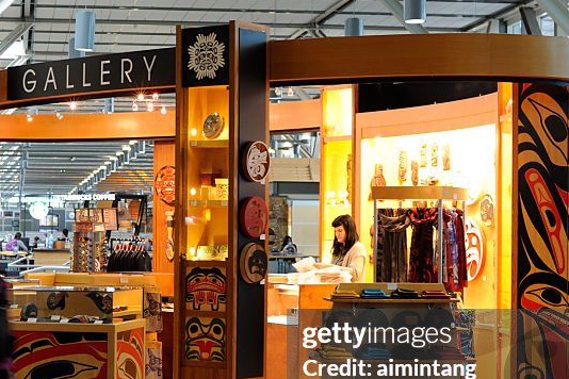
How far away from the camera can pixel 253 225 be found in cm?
831

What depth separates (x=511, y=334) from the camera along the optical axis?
9363mm

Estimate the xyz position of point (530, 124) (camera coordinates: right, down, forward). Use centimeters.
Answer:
(192, -51, 930)

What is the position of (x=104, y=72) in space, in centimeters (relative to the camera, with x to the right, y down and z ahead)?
(-143, -93, 915)

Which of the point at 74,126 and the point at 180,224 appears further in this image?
the point at 74,126

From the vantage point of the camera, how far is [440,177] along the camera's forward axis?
10.9m

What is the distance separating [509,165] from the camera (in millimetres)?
9479

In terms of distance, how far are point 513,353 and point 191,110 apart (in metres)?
3.28

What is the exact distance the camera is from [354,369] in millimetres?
7461

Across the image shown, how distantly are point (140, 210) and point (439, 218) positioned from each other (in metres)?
9.15

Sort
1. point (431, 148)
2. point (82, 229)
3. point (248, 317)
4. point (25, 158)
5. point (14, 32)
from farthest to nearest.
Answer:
point (25, 158)
point (14, 32)
point (82, 229)
point (431, 148)
point (248, 317)

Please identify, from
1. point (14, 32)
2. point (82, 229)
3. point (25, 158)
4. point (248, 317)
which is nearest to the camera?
point (248, 317)

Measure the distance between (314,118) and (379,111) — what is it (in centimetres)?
134

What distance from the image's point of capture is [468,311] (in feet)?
31.3

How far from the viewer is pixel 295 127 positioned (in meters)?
12.9

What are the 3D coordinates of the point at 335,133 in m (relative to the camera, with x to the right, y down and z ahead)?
(0.53, -0.59, 12.26)

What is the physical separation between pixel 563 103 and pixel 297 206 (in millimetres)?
17244

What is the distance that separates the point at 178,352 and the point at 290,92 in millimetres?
15816

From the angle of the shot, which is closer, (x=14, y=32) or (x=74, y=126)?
(x=74, y=126)

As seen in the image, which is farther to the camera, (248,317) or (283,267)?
(283,267)

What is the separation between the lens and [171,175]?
49.6ft

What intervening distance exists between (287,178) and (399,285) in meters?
16.4

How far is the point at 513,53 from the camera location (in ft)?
28.5
